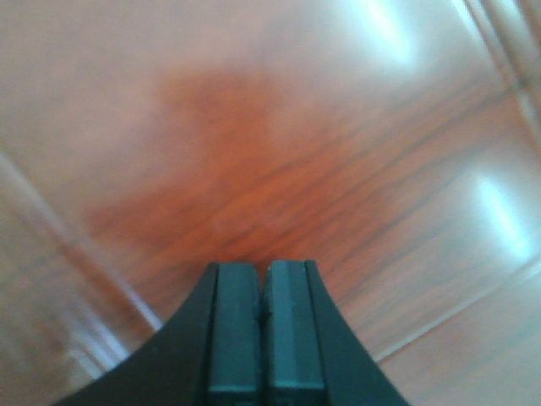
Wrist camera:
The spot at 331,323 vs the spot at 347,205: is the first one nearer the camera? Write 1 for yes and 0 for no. 1
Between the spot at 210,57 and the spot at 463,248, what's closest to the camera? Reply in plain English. The spot at 210,57 is nearer.
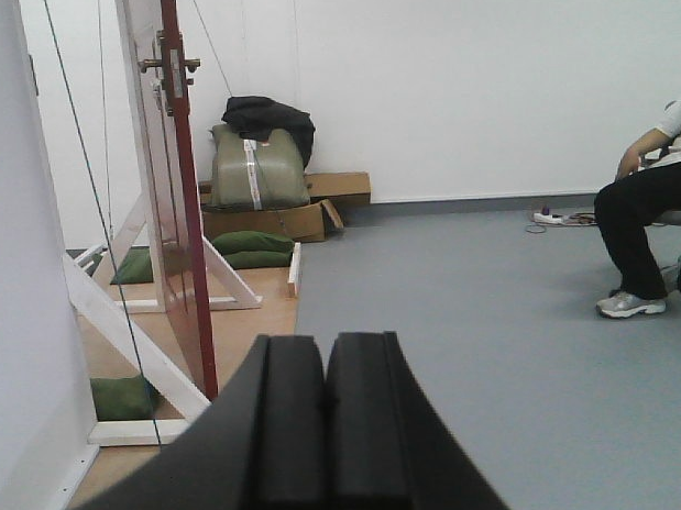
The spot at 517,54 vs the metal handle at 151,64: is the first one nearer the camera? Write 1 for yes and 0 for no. 0
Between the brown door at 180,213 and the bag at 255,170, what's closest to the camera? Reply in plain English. The brown door is nearer.
